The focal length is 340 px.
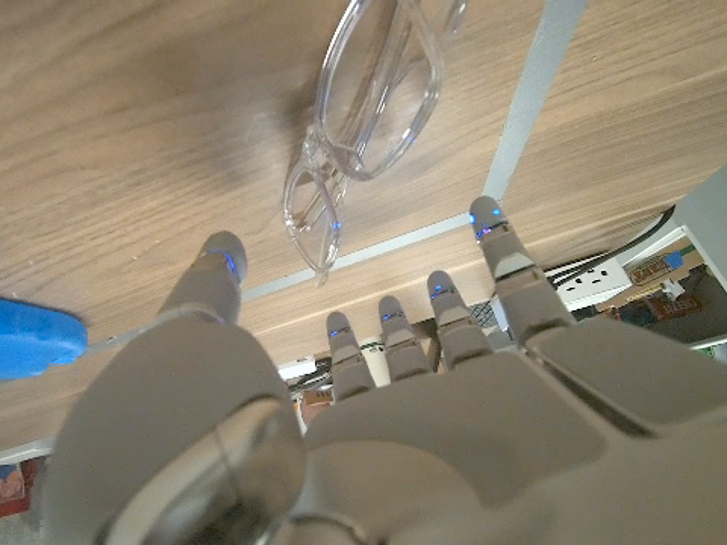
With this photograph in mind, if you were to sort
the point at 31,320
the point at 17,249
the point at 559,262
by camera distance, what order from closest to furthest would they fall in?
the point at 17,249 → the point at 31,320 → the point at 559,262

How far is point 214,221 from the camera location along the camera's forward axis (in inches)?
7.55

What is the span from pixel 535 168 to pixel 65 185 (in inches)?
10.89

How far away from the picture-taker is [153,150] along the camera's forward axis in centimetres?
14.1

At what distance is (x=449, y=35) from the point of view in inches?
5.67

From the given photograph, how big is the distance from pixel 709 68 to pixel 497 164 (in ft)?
0.369

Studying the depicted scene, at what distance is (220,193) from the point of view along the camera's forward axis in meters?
0.175

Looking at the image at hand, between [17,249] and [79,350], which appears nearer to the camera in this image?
[17,249]

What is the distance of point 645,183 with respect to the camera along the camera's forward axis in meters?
0.328

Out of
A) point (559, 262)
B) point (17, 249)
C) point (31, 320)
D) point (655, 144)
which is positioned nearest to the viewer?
point (17, 249)

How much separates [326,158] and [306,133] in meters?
0.016

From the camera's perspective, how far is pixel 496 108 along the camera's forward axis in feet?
0.616

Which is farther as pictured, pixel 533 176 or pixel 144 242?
pixel 533 176

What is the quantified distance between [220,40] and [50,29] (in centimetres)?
5.1

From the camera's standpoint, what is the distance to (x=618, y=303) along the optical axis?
169.3 centimetres

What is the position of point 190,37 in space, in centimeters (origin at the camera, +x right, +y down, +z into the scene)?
(-6.0, -7.4, 11.2)

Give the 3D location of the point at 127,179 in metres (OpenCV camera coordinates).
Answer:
(-0.112, -0.041, 0.148)

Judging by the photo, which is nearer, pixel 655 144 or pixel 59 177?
pixel 59 177

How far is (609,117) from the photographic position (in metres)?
0.226

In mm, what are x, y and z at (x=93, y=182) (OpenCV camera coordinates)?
(-126, -39, 144)

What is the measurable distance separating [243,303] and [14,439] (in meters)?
0.551

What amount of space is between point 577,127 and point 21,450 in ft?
3.152

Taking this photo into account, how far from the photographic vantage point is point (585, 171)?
27.6 cm
